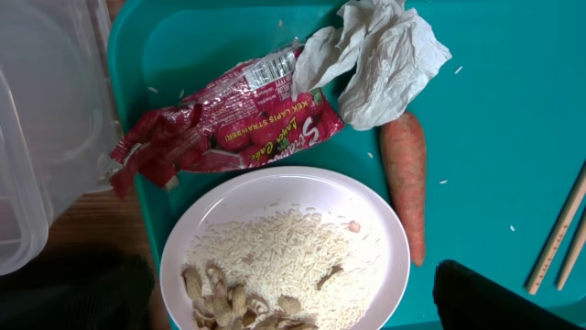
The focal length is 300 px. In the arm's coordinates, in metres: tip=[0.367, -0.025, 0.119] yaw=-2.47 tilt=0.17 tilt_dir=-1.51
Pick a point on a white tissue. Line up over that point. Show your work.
White tissue: at (385, 40)
Going straight down, the gripper lands at: (277, 170)
Offset right in the picture: about 0.051 m
Offset up in the picture: about 0.075 m
Picture right, in the arm's axes = (cos(yaw), sin(yaw)) = (cos(-2.47), sin(-2.47)) = (-0.783, -0.622)
Picture up, in the arm's axes = (-sin(yaw), cos(yaw)) = (0.622, -0.783)
Move = offset right * picture right + offset up * picture up = 0.051 * (-0.783, -0.622) + 0.075 * (0.622, -0.783) = (0.007, -0.090) m
New position = tip + move = (0.367, -0.025) + (0.007, -0.090) = (0.374, -0.115) m
Distance to move = sqrt(0.007^2 + (-0.090)^2) = 0.090 m
Lined up already (within 0.02 m)? 0.090 >= 0.02, so no
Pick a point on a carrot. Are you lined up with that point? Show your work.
Carrot: at (401, 132)
Going straight down, the gripper lands at: (277, 170)
Offset right in the picture: about 0.079 m
Offset up in the picture: about 0.024 m
Picture right, in the arm's axes = (cos(yaw), sin(yaw)) = (cos(-2.47), sin(-2.47)) = (-0.783, -0.622)
Picture up, in the arm's axes = (-sin(yaw), cos(yaw)) = (0.622, -0.783)
Move = offset right * picture right + offset up * picture up = 0.079 * (-0.783, -0.622) + 0.024 * (0.622, -0.783) = (-0.047, -0.068) m
New position = tip + move = (0.367, -0.025) + (-0.047, -0.068) = (0.320, -0.093) m
Distance to move = sqrt((-0.047)^2 + (-0.068)^2) = 0.083 m
Lined up (within 0.02 m)? 0.083 >= 0.02, so no
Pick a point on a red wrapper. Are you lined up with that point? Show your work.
Red wrapper: at (236, 126)
Going straight down, the gripper lands at: (277, 170)
Offset right in the picture: about -0.024 m
Offset up in the picture: about 0.028 m
Picture right, in the arm's axes = (cos(yaw), sin(yaw)) = (cos(-2.47), sin(-2.47)) = (-0.783, -0.622)
Picture up, in the arm's axes = (-sin(yaw), cos(yaw)) = (0.622, -0.783)
Move = offset right * picture right + offset up * picture up = -0.024 * (-0.783, -0.622) + 0.028 * (0.622, -0.783) = (0.036, -0.007) m
New position = tip + move = (0.367, -0.025) + (0.036, -0.007) = (0.403, -0.032) m
Distance to move = sqrt(0.036^2 + (-0.007)^2) = 0.037 m
Lined up (within 0.02 m)? 0.037 >= 0.02, so no
